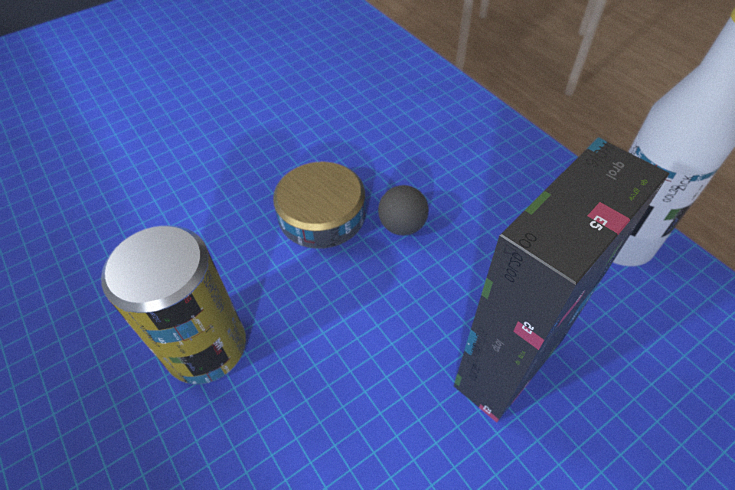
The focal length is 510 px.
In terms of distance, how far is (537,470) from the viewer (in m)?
0.358

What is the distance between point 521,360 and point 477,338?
3.2cm

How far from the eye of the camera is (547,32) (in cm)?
194.8

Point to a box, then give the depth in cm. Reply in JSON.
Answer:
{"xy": [551, 270], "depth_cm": 23.0}

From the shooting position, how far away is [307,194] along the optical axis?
0.469 metres

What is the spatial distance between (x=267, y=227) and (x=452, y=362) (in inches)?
8.45

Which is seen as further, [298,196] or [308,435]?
[298,196]

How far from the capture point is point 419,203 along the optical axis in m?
0.452

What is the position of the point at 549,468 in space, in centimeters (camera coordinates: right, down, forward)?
(12.7, 15.6, 35.9)

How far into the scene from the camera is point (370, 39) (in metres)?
0.677

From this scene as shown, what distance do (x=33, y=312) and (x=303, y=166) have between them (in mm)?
267

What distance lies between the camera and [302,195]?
1.537ft

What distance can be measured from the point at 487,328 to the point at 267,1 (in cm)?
63.2

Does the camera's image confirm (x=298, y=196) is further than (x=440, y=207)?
No

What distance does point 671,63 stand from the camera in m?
1.815

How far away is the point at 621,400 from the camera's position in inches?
15.20

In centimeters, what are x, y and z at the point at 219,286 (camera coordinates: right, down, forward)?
(-10.0, 2.8, 34.8)

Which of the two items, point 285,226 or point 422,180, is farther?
point 422,180
